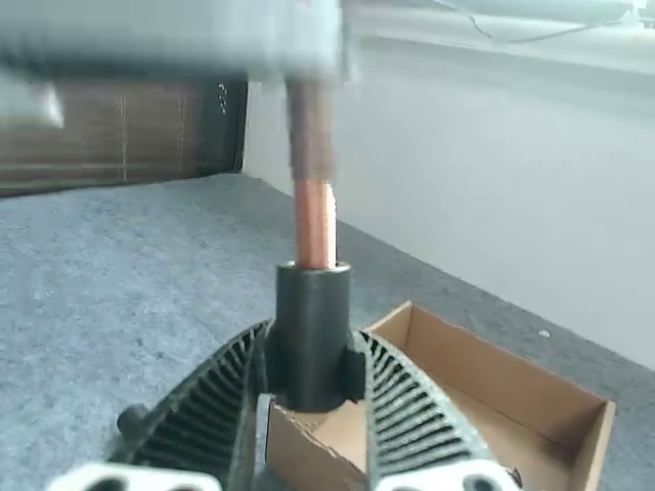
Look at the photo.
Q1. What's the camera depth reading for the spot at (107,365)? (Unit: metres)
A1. Depth: 0.324m.

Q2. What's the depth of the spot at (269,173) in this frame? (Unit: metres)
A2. Its depth is about 0.742m.

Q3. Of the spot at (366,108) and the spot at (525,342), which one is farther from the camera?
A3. It would be the spot at (366,108).

